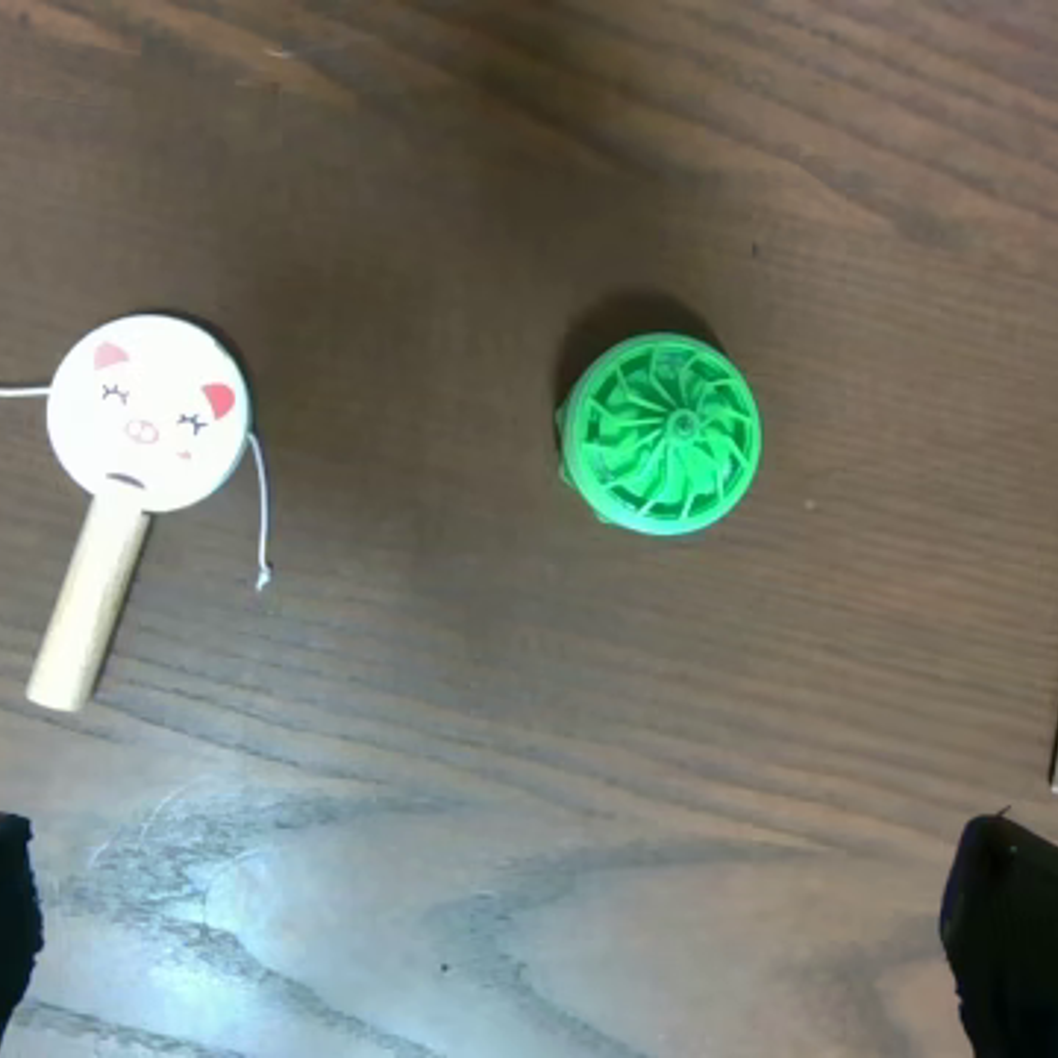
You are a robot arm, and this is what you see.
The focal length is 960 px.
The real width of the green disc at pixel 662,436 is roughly 0.05 m.
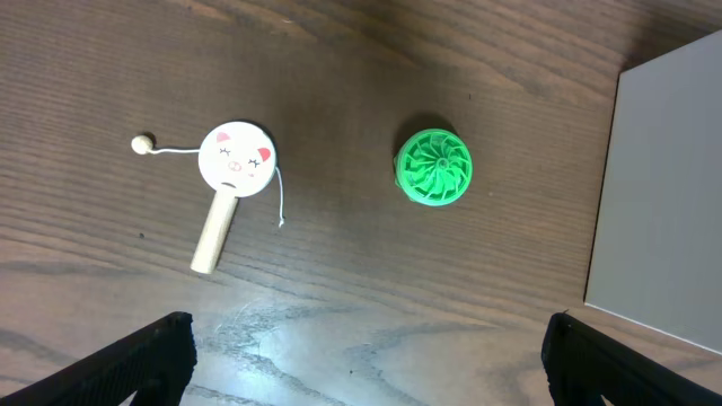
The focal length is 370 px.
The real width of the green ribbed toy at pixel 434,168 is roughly 0.05 m.
